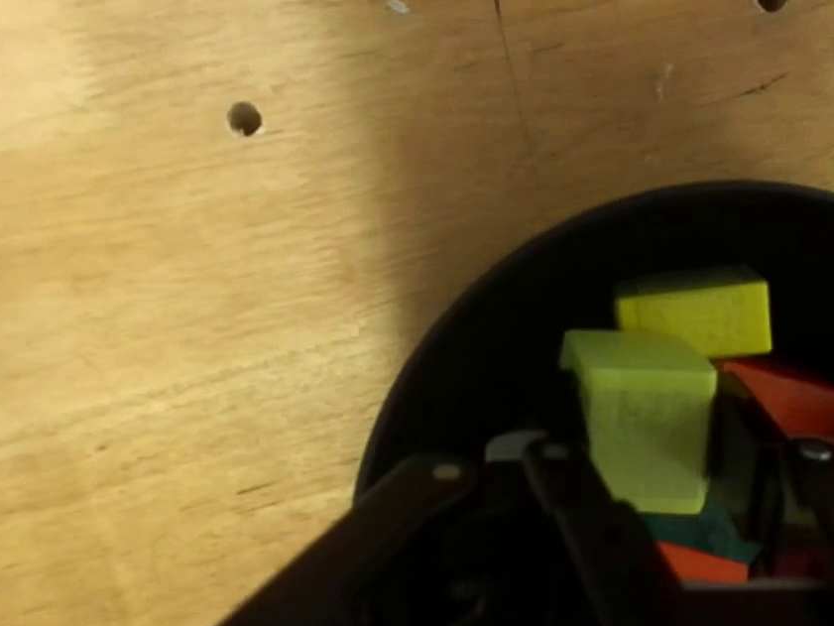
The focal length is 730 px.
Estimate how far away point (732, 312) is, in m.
0.179
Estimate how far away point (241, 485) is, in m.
0.228
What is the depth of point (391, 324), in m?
0.224
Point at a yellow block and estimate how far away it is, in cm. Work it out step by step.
Location: (704, 309)
Edges: (617, 320), (769, 310)
Span in pixels = √((769 - 617)² + (320 - 310)²) = 152 px
True span ≈ 3.7 cm
Depth = focal length × true span / span in pixels = 730 × 3.7 / 152 = 17.8 cm
